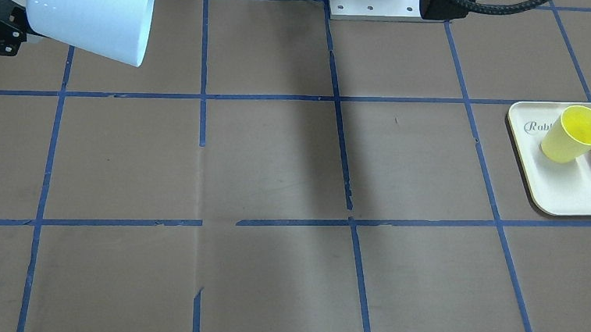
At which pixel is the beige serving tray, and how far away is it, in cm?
(575, 186), 90.9 cm
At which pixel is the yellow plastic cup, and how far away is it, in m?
(577, 130), 0.919 m
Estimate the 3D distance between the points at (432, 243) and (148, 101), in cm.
52.9
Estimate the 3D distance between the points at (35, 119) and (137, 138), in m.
0.181
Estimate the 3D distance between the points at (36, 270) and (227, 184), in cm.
31.5
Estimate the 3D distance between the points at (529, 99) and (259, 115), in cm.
49.4
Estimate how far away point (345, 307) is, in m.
0.798
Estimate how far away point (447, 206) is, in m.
0.882
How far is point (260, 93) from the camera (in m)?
0.982
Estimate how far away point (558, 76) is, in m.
1.033
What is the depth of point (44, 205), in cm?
85.4
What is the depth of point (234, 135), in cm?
93.7
